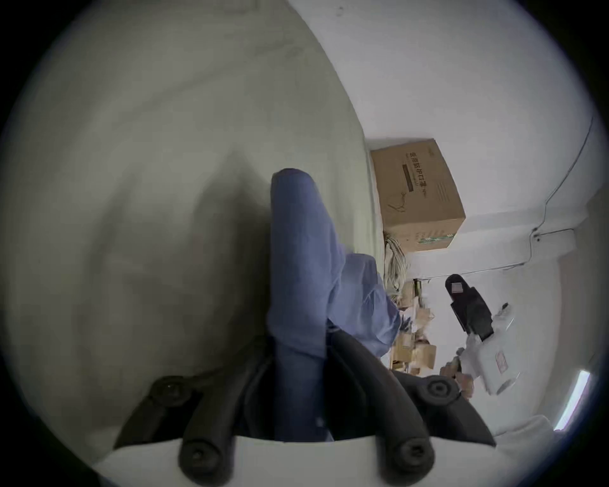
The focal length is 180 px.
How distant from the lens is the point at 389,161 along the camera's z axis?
1018mm

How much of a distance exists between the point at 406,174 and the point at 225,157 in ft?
3.760

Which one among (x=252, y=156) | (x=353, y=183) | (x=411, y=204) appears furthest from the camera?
(x=411, y=204)

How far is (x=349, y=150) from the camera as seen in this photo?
0.391 m

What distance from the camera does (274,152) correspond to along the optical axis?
0.127 metres

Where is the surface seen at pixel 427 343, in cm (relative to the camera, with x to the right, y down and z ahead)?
(222.6, 179.8, 246.3)

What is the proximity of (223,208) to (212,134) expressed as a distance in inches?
1.66

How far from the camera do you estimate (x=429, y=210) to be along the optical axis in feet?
2.668

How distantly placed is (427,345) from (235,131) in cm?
370.3

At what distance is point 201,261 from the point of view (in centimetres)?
7.1

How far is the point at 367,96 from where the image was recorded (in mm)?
717

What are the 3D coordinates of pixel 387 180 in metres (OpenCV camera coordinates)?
(0.506, -0.392, 0.990)

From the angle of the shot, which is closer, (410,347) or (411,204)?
(411,204)

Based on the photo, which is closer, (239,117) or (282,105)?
(239,117)

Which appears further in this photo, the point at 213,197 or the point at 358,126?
the point at 358,126

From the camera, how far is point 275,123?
0.424 ft

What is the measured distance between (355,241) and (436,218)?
0.785m

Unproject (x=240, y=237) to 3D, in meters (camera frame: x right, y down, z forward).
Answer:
(-0.035, -0.004, 0.094)

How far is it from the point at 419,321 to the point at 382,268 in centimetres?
253.3

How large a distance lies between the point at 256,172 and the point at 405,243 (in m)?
1.225

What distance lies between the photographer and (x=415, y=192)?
0.878m

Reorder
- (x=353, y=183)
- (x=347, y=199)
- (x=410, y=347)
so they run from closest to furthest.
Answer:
(x=347, y=199), (x=353, y=183), (x=410, y=347)

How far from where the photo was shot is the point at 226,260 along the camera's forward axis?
3.29 inches
